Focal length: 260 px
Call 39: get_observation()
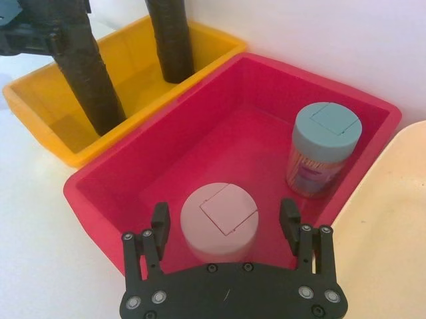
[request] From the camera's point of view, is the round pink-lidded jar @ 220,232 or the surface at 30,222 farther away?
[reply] surface at 30,222
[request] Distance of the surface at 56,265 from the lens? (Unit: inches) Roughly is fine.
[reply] 10
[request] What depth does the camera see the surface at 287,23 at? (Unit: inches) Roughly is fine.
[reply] 11
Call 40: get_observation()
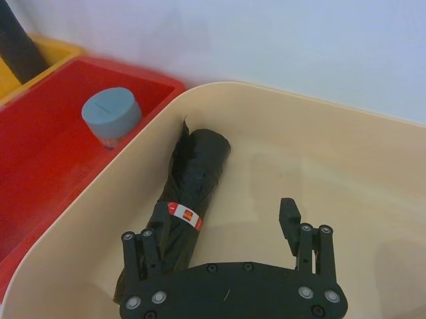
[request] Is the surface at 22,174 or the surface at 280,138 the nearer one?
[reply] surface at 280,138
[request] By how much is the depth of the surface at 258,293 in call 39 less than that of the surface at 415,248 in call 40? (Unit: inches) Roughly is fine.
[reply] 4
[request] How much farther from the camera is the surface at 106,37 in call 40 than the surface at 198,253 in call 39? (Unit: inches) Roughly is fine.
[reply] 6
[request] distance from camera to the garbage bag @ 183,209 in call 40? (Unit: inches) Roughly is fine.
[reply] 8
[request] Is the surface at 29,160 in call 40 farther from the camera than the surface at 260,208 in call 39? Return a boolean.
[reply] True
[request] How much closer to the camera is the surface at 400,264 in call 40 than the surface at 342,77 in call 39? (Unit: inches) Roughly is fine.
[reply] 2
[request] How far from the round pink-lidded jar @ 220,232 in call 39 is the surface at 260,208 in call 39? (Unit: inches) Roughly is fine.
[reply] 4
